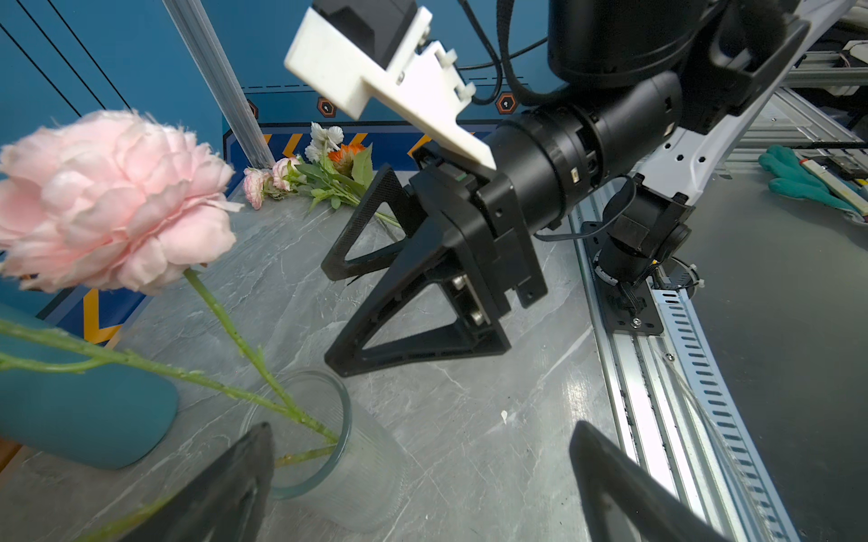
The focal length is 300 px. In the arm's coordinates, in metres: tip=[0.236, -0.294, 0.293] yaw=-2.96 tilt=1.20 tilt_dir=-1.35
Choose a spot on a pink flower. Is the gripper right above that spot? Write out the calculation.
Pink flower: pixel (115, 206)
Spot straight below the gripper: (449, 520)
Gap right in the picture ≈ -0.099 m
Gap up in the picture ≈ 0.060 m
Picture right, in the arm's axes = (cos(yaw), sin(yaw)) = (cos(-2.96), sin(-2.96)) = (-0.984, -0.181)
Picture up, in the arm's axes = (-sin(yaw), cos(yaw)) = (0.181, -0.984)
Move = gap right × picture right + gap up × picture up = -0.099 × (-0.984, -0.181) + 0.060 × (0.181, -0.984) = (0.108, -0.041) m
Target = tip + move = (0.236, -0.294) + (0.108, -0.041) = (0.344, -0.335) m
Distance to move = √(0.108² + (-0.041)²) = 0.116 m
Lined up (within 0.02 m)? 0.116 ≥ 0.02, so no
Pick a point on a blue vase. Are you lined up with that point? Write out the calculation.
Blue vase: pixel (97, 418)
Spot straight below the gripper: (449, 520)
Gap right in the picture ≈ -0.346 m
Gap up in the picture ≈ 0.076 m
Picture right, in the arm's axes = (cos(yaw), sin(yaw)) = (cos(-2.96), sin(-2.96)) = (-0.984, -0.181)
Picture up, in the arm's axes = (-sin(yaw), cos(yaw)) = (0.181, -0.984)
Move = gap right × picture right + gap up × picture up = -0.346 × (-0.984, -0.181) + 0.076 × (0.181, -0.984) = (0.354, -0.012) m
Target = tip + move = (0.236, -0.294) + (0.354, -0.012) = (0.590, -0.306) m
Distance to move = √(0.354² + (-0.012)²) = 0.354 m
Lined up (within 0.02 m)? 0.354 ≥ 0.02, so no
